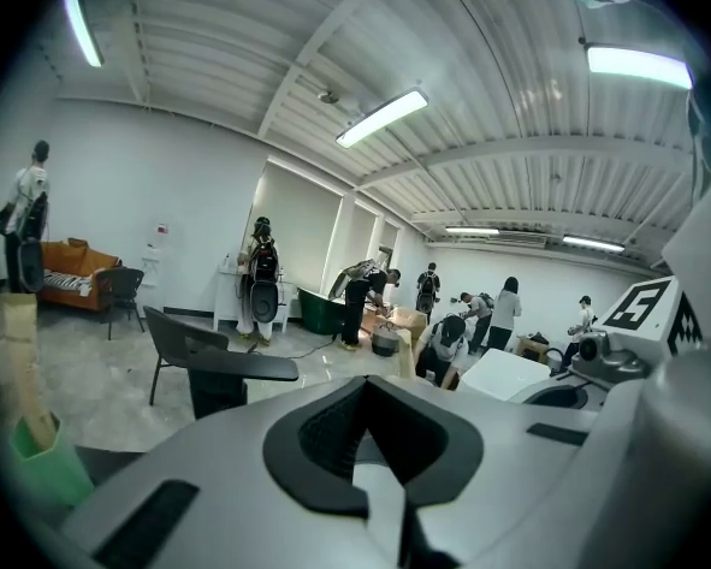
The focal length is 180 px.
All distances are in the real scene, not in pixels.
I'm wondering how far pixel x=248, y=309 is from pixel x=297, y=231. About 1.59 metres.
Work out whether pixel x=363, y=169 or pixel x=248, y=309 is the more distant one. Pixel x=363, y=169.
Give me the range from the camera to pixel x=521, y=217. About 2.38 metres.
Nearer to camera: pixel x=379, y=159, or pixel x=297, y=231? Pixel x=379, y=159.
Find the distance between pixel x=466, y=268 and the camera. About 4.33 metres.
how far is it pixel x=259, y=178 to pixel x=363, y=169 About 1.71 metres.
Work out how far pixel x=466, y=268 is from pixel x=521, y=217. About 2.10 metres.
Could you estimate how far pixel x=259, y=178 is from the camera? About 2.34 metres.
